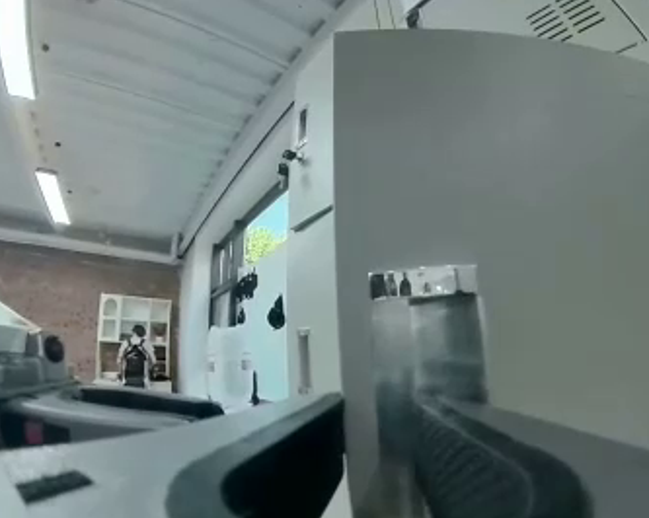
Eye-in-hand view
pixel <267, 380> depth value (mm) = 2323
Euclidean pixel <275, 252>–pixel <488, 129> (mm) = 2426
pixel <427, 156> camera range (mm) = 117
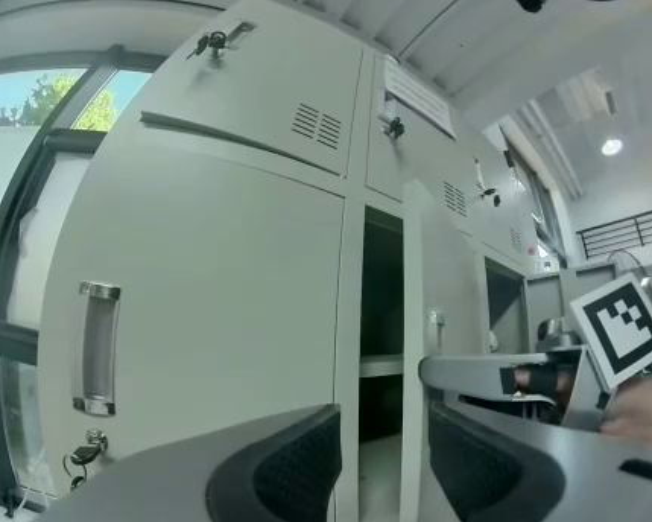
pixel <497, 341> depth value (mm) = 551
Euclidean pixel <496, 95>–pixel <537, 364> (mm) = 1724
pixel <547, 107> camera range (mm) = 2714
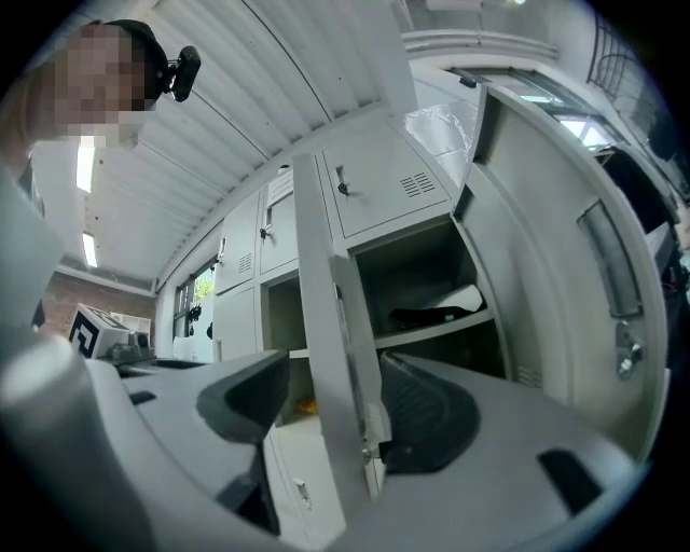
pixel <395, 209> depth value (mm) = 346
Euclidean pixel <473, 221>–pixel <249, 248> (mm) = 646
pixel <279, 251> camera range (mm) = 474
